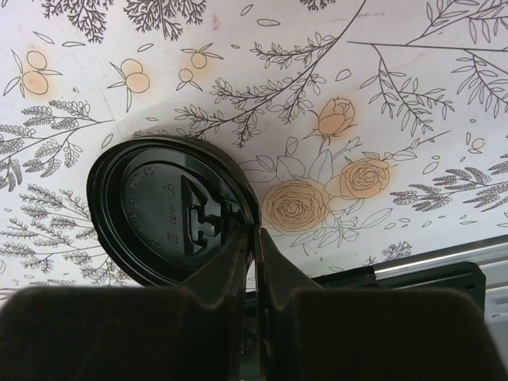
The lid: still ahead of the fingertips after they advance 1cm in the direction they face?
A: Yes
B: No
A: Yes
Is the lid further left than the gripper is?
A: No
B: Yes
B: Yes
